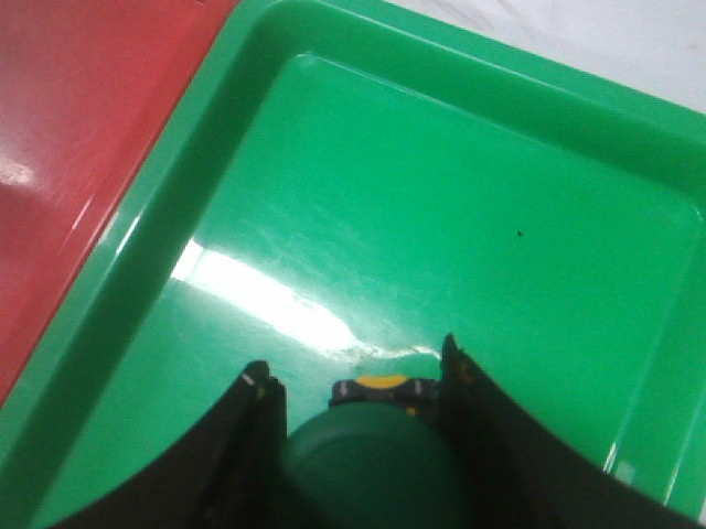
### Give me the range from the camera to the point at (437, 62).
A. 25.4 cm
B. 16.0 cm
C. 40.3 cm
A

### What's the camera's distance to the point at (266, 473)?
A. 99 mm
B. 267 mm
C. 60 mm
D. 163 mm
A

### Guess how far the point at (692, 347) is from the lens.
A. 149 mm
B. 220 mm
B

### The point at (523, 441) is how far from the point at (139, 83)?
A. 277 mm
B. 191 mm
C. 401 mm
A

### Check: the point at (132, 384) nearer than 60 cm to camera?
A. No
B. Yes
B

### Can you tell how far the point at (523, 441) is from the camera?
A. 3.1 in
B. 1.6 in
A

